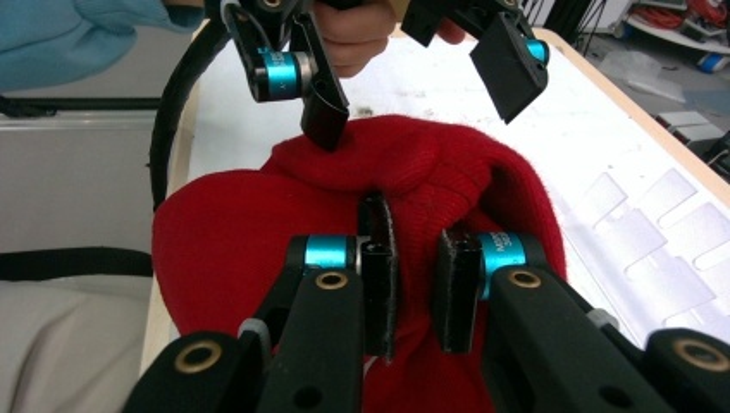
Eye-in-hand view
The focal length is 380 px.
Which is closer to the camera if you compare the broad taut panel at x=259, y=233 and point x=147, y=276? -> the broad taut panel at x=259, y=233
What's the distance from my viewpoint to point x=579, y=135? -> 0.422 meters
depth of point x=691, y=178 -> 0.393 meters
Which is farther out, point x=42, y=374 or point x=202, y=257? -> point x=42, y=374
the depth at point x=686, y=307? -> 0.224 meters
Give me the depth of point x=307, y=57. -> 0.121 meters
Between the broad taut panel at x=259, y=233 and point x=686, y=307, what's the distance? -> 0.254 meters
